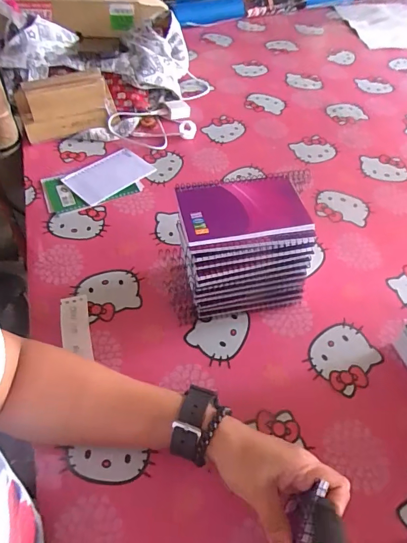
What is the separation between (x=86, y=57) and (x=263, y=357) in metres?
0.64

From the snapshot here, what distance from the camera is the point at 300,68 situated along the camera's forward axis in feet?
2.94

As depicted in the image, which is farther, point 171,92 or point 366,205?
point 171,92

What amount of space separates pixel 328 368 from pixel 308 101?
588 mm

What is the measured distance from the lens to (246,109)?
787mm

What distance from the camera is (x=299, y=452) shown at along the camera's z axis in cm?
32.0

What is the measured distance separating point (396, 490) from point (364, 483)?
0.03 meters

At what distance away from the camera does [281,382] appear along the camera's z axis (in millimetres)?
435

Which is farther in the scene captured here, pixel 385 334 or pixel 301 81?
pixel 301 81

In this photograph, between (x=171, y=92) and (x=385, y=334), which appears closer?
(x=385, y=334)

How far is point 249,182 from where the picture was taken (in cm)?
44.2

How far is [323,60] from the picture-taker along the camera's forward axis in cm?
95.2

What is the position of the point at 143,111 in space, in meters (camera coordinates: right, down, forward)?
(-0.110, -0.293, 0.733)

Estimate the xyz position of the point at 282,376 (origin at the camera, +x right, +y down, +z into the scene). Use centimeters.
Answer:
(8.7, 11.6, 44.0)

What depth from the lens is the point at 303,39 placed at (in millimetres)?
1026

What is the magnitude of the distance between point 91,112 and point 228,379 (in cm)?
52.4

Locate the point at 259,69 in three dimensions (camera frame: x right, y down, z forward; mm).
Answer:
(124, -450, 890)

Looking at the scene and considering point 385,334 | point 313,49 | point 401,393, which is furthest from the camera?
point 313,49

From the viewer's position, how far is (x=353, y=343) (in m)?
0.47

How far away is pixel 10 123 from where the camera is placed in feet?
2.11

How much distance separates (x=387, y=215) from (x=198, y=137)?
13.61 inches

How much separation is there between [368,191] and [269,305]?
29.6 cm

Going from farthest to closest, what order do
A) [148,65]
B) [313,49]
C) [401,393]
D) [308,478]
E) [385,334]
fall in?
[313,49] → [148,65] → [385,334] → [401,393] → [308,478]
